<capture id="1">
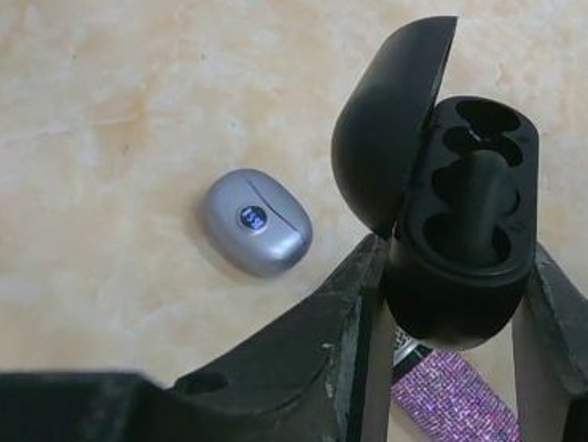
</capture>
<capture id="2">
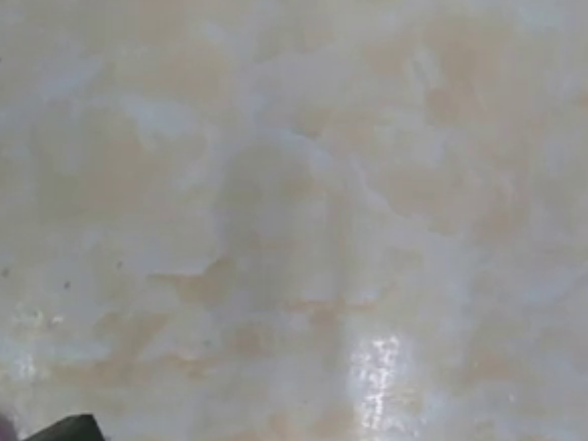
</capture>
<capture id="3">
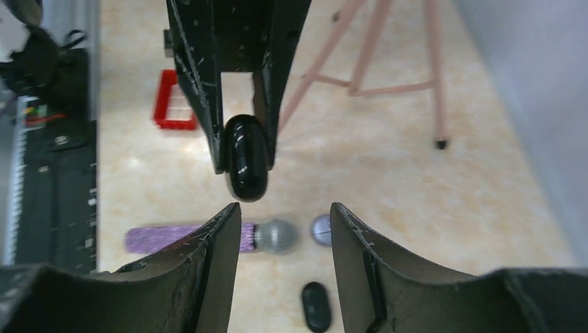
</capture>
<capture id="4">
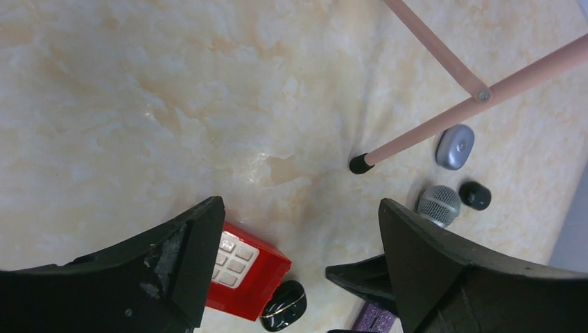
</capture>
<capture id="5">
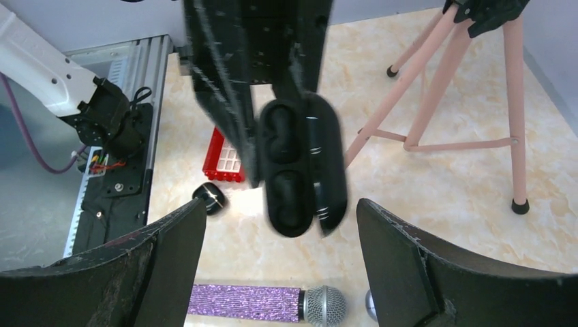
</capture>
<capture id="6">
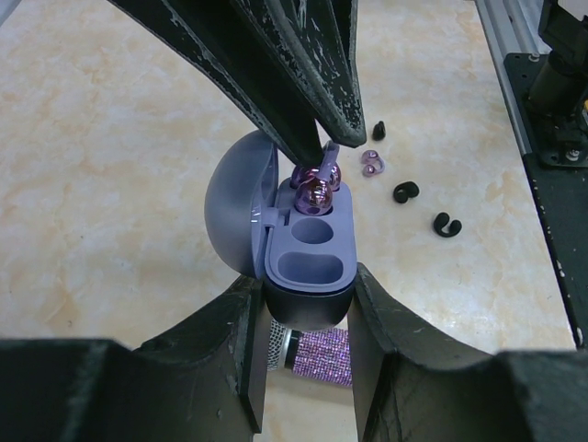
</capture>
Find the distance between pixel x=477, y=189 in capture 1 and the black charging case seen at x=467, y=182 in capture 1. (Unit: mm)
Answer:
2 millimeters.
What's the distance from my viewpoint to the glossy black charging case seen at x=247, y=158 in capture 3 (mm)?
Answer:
166 millimeters.
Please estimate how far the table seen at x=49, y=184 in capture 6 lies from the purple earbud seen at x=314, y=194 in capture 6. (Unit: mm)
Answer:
402 millimeters.
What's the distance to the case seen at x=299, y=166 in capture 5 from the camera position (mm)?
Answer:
135 millimeters.
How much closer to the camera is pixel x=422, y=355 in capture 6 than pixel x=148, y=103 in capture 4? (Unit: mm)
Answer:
157 millimeters.
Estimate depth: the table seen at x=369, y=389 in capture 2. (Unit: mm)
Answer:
299 millimeters.
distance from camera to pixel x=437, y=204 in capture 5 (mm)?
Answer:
439 millimeters.
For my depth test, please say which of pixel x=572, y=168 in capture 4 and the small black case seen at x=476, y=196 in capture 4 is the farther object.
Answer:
Pixel x=572, y=168 in capture 4.
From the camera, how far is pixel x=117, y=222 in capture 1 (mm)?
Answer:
395 millimeters.
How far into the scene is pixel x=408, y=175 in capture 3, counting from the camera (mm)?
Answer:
488 millimeters.
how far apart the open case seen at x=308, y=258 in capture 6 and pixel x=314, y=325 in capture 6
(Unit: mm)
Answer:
19 millimeters.
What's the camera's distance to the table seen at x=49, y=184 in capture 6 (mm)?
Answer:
428 millimeters.
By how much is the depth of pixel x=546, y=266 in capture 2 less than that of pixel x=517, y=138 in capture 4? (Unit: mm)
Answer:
210 millimeters.
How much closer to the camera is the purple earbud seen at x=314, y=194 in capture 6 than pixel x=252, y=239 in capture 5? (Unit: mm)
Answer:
319 millimeters.
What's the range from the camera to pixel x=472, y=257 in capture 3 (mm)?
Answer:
449 millimeters.
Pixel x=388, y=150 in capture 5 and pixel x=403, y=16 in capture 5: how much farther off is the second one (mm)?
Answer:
144 millimeters.
